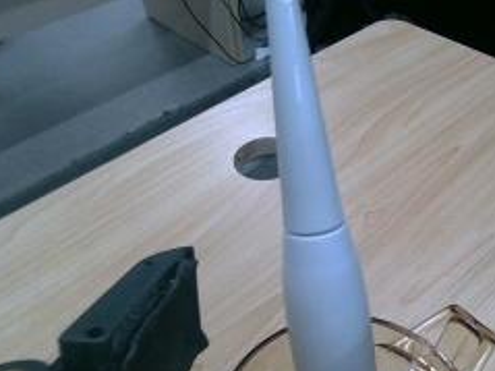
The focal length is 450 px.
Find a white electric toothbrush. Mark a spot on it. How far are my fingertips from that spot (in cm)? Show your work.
Where the fingertips would meet: at (355, 276), depth ≈ 11.4 cm
White electric toothbrush: at (324, 284), depth ≈ 11.1 cm
Ahead = object depth - fingertip depth = 11.1 - 11.4 = -0.3 cm
Right of the fingertips ≈ -0.8 cm
Down from the fingertips ≈ 0.2 cm
Straight-line distance = √(ahead² + right² + down²) = √((-0.3)² + (-0.8)² + 0.2²) = 0.9 cm
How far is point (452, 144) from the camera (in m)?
0.351
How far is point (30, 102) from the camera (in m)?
1.442
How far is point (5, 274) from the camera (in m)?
0.282
